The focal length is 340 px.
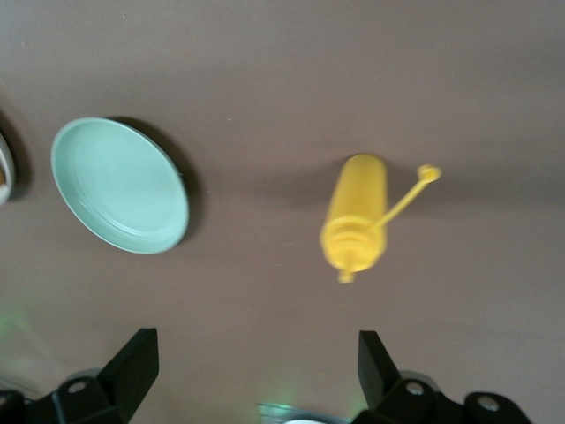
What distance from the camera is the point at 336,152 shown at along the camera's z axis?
377 millimetres

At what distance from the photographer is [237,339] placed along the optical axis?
0.593 m

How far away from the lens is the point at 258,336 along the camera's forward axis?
572 mm

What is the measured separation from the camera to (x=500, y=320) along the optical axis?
1.424 ft

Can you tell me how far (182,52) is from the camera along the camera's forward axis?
0.363 m

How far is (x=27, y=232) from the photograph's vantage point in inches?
23.09

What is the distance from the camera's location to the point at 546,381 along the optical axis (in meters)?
0.467

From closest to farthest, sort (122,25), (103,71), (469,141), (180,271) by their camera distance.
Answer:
(469,141) < (122,25) < (103,71) < (180,271)

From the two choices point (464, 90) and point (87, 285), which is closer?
point (464, 90)

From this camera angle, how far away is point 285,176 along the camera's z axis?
408mm

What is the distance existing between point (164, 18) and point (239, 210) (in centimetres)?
23.1

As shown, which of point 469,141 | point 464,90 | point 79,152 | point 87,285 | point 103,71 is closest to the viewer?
point 464,90

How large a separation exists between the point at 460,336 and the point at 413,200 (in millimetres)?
223

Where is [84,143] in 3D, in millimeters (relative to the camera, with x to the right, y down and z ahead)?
(-263, -92, 445)

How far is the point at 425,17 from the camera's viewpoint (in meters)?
0.295

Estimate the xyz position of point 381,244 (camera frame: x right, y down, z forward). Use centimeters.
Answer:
(7.4, 2.3, 26.1)

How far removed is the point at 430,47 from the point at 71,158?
0.453m

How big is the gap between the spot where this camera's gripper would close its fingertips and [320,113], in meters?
0.261

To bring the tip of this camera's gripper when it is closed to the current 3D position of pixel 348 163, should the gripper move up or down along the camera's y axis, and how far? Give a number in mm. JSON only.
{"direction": "up", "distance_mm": 113}

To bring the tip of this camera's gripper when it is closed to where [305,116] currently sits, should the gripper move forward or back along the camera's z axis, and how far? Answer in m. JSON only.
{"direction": "forward", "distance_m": 0.202}

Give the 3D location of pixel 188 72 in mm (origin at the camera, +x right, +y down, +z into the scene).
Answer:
(-106, -154, 373)

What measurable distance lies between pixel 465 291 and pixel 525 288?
0.211ft

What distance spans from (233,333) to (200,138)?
346mm

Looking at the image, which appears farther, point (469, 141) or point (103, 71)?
point (103, 71)

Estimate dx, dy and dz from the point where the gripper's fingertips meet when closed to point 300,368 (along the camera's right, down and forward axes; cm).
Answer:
(3.8, 21.0, 42.7)

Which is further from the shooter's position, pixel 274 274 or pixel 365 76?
pixel 274 274

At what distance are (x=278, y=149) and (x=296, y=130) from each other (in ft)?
0.104
